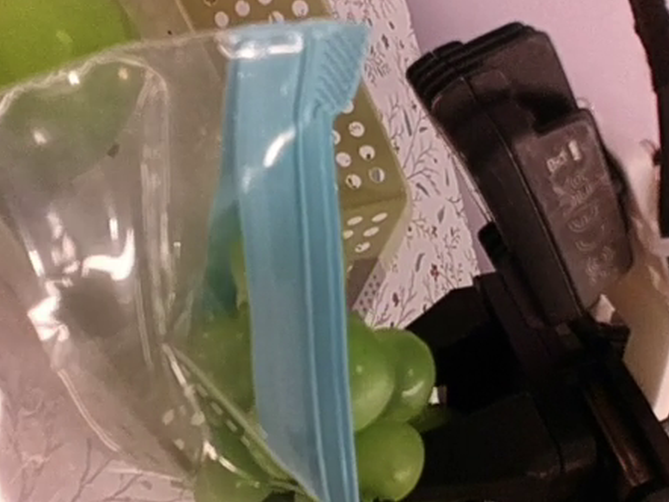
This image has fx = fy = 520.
> I want to know how far the spot at pixel (477,448) is from the camera.
I'd say 11.0 centimetres.
> Looking at this photo, what's the depth of the spot at pixel (637,291)?
It's roughly 9.9 centimetres from the lens.
> Between the spot at pixel (127,3) and the spot at pixel (15,374), what's the distance?
19.1 centimetres
> I want to know how far the spot at pixel (15,374) is from the camera.
The camera is 17.1 centimetres from the spot at pixel (15,374).
> camera to the spot at pixel (631,58) distance pls
Close to 53.5 centimetres.
